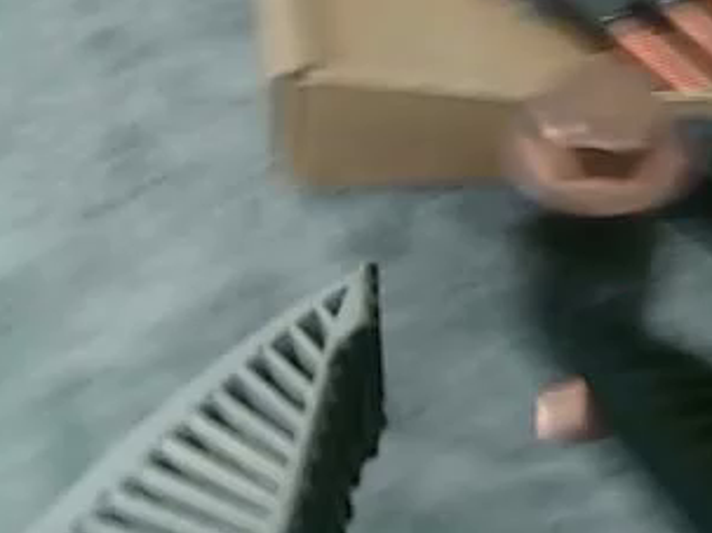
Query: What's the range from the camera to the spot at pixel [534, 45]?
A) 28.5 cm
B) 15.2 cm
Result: A
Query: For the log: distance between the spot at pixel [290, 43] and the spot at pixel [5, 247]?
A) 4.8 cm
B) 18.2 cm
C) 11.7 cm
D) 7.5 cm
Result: D
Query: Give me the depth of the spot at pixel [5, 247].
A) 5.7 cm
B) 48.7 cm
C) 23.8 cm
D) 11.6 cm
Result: C
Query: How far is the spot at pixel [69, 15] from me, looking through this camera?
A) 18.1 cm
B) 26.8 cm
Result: B
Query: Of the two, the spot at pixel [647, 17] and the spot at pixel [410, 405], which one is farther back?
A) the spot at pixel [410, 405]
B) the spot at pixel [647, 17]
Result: B
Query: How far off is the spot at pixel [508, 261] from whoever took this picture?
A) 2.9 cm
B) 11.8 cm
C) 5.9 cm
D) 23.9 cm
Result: D
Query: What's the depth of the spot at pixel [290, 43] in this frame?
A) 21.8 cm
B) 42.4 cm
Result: A
